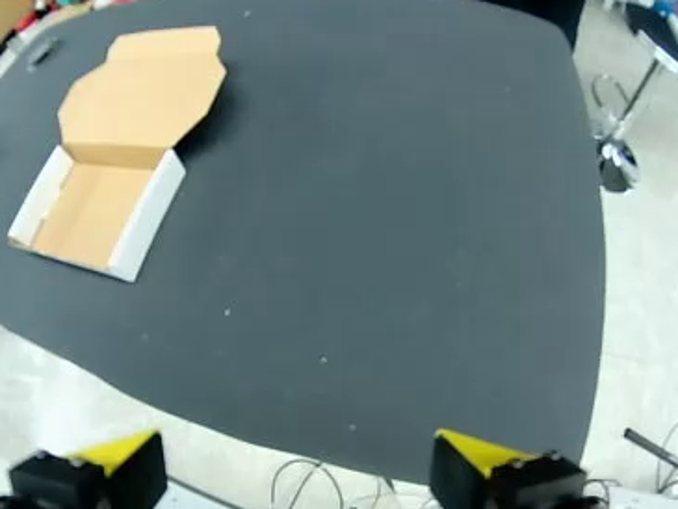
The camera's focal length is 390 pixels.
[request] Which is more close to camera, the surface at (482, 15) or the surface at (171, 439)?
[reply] The closer one is the surface at (482, 15).
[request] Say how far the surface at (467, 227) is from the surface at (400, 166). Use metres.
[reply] Close to 0.093 m.
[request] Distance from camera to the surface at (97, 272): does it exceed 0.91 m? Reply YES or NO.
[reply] NO.
